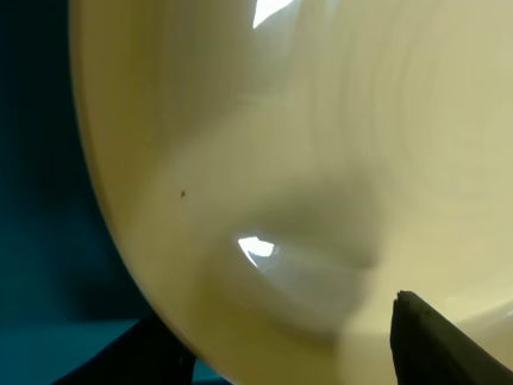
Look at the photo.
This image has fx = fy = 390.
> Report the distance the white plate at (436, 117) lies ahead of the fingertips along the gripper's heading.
2.9cm
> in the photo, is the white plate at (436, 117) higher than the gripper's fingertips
yes
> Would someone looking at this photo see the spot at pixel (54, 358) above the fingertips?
no
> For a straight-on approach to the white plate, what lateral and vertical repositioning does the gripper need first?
3.8cm to the right, 4.0cm up
